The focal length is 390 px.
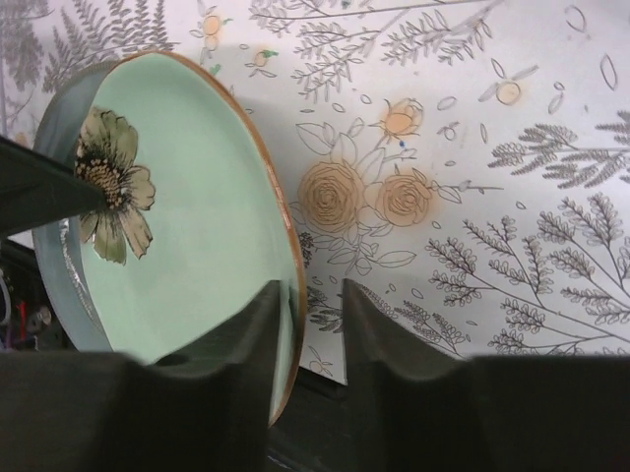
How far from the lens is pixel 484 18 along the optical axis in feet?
0.54

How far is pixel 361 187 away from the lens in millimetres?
203

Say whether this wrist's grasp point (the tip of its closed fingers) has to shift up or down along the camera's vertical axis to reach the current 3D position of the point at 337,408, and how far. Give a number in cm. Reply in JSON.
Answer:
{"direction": "down", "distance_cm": 8.5}

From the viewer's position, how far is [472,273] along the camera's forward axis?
18.4cm

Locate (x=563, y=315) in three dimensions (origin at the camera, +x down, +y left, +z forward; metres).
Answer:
(0.033, -0.109, 0.168)

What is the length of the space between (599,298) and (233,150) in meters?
0.17

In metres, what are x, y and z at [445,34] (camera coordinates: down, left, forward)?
(-0.092, -0.058, 0.172)

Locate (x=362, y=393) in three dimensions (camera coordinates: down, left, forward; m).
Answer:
(0.032, -0.010, 0.080)

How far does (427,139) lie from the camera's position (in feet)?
0.60

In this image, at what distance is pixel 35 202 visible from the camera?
0.23 meters

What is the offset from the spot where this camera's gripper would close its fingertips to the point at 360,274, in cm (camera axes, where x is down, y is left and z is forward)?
(0.0, -2.6, 6.3)

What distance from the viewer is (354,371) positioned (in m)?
0.10

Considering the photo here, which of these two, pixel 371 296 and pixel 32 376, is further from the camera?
pixel 371 296

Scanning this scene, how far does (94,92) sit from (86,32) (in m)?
0.10

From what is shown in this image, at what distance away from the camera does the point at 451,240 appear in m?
0.19

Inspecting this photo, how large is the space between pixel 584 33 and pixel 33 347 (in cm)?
51.4

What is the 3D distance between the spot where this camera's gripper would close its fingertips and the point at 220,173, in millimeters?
74

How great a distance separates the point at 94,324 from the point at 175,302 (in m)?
0.10

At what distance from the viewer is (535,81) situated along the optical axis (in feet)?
0.52

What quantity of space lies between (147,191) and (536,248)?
0.20m

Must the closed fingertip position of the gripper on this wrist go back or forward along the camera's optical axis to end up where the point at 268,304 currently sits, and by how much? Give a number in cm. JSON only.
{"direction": "back", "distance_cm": 3.5}

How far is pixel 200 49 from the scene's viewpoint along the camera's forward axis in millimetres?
238

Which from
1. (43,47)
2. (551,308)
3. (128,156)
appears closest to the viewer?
(551,308)

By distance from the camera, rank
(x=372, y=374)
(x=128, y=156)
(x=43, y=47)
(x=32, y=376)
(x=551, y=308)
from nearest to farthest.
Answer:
(x=32, y=376), (x=372, y=374), (x=551, y=308), (x=128, y=156), (x=43, y=47)

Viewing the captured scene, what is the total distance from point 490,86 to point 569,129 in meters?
0.04

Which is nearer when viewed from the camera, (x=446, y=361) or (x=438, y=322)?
(x=446, y=361)
